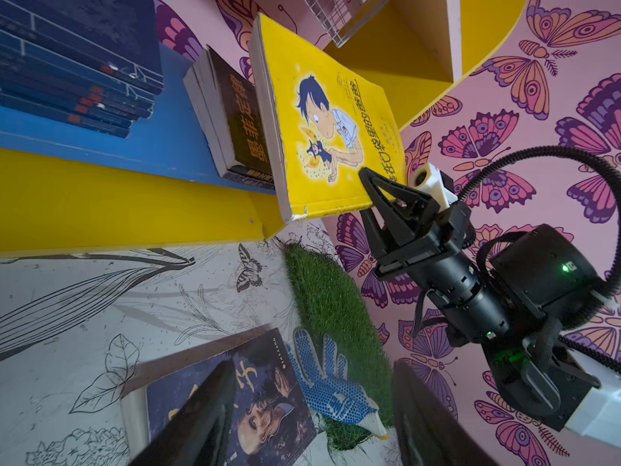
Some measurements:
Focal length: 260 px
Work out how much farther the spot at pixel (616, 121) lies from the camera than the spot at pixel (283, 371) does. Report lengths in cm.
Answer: 13.1
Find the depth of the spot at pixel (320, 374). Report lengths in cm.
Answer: 41.1
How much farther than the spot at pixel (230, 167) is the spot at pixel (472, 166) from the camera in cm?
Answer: 36.6
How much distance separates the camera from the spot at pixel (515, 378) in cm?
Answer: 23.8
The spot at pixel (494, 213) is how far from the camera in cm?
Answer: 61.0
